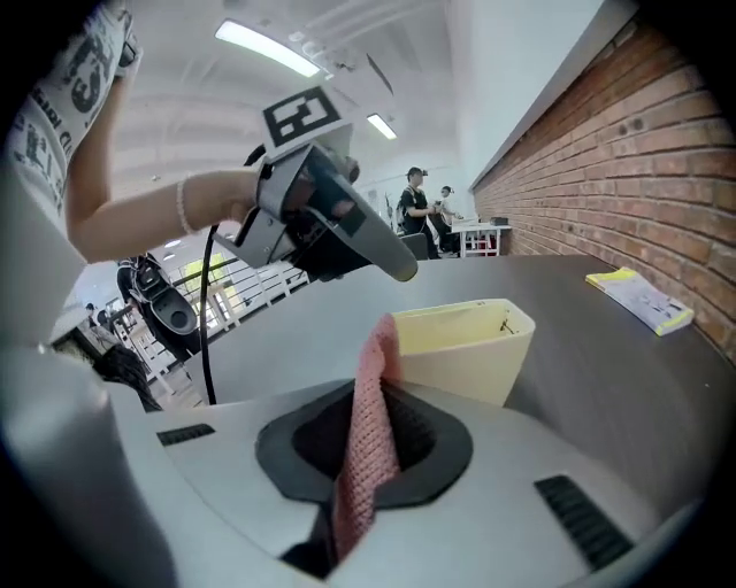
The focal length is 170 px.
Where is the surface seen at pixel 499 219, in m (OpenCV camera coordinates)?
(1.434, -0.798, 1.603)

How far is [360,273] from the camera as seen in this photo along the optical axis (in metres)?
0.761

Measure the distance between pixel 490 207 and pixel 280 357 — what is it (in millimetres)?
3176

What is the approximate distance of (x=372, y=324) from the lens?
0.357 meters

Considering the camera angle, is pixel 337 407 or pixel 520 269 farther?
pixel 520 269

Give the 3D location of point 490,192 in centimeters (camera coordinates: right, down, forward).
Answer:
(176.4, -147.0, 207.2)

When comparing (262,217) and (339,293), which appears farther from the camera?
(339,293)

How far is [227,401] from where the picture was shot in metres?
0.206

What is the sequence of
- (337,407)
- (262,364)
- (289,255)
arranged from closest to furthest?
(337,407) < (289,255) < (262,364)

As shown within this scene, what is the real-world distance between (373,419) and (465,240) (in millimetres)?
2037

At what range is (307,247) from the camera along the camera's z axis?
5.67 inches

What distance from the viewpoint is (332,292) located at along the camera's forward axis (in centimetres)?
60.1

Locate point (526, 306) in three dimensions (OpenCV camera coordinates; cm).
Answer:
(31.2, 3.1, 28.1)

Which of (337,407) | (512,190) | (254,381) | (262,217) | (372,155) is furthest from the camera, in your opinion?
(372,155)

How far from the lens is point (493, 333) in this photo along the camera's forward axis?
17.9 centimetres

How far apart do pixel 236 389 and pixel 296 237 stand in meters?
0.294

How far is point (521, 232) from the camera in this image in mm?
1202

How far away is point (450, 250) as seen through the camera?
3.006 m

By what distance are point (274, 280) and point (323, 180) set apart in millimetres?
3792

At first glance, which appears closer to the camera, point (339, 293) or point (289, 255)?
point (289, 255)

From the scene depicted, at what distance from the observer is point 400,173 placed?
170.86 inches

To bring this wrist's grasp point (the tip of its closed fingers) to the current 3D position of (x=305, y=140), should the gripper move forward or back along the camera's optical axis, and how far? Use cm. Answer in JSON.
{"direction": "back", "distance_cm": 1.9}

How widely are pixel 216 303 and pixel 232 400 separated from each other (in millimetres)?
2875

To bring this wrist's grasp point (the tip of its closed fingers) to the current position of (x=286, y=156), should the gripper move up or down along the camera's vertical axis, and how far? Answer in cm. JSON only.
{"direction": "up", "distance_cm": 14.3}

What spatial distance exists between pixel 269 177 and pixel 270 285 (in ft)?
12.212

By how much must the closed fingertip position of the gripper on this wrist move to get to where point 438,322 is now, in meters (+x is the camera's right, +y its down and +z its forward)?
(0.081, -0.018, 0.078)

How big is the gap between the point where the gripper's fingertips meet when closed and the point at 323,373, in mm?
175
